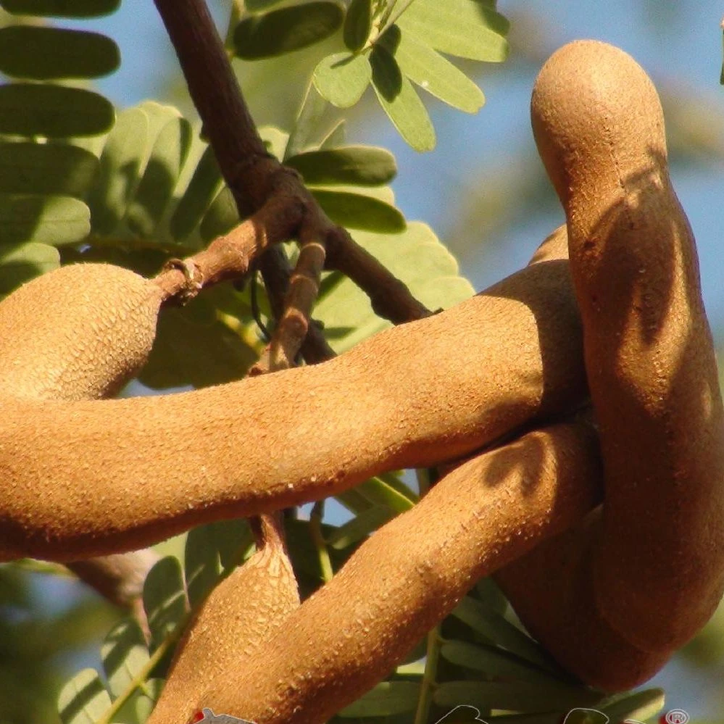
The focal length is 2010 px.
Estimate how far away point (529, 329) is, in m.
0.284
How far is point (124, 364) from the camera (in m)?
0.285
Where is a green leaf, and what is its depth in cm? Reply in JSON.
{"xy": [514, 696], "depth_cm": 30.4}
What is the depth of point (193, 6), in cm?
34.0
